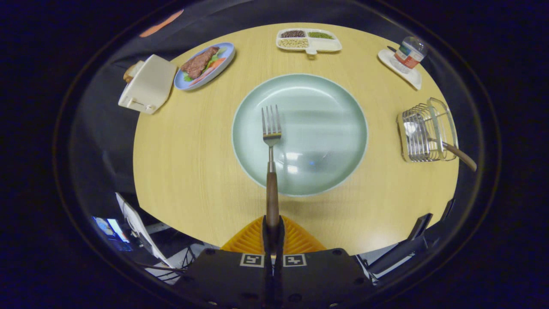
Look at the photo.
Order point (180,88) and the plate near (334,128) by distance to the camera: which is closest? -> the plate near (334,128)
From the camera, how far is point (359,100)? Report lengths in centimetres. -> 19.9 cm
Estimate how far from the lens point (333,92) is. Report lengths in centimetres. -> 19.5 cm
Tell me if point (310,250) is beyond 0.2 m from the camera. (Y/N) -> N
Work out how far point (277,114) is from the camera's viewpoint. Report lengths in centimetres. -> 21.2 cm
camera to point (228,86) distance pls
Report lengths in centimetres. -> 24.6 cm
